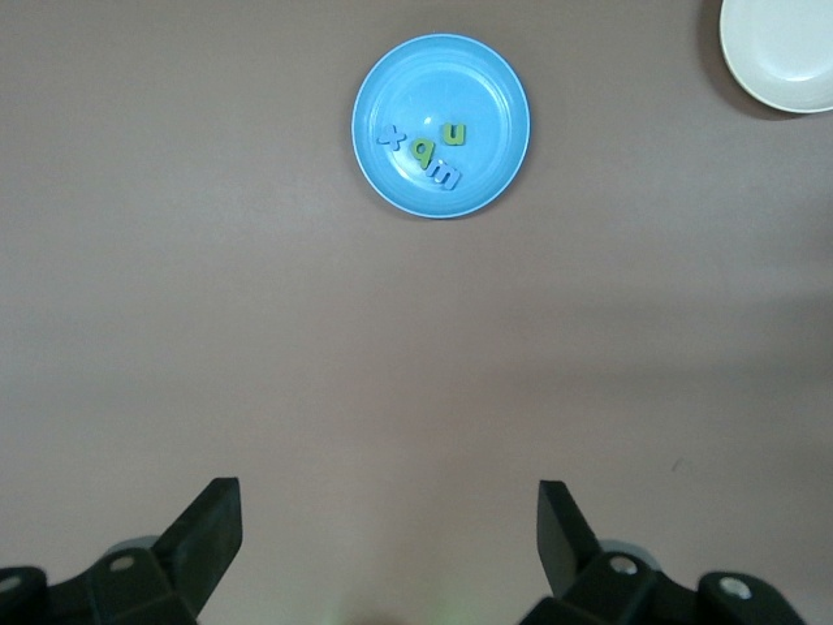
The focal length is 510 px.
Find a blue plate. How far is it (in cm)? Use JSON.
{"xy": [440, 83], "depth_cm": 57.1}
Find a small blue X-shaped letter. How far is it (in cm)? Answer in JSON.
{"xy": [392, 137], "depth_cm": 58.5}
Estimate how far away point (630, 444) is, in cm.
63.4
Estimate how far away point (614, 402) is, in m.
0.627
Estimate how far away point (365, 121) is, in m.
0.577
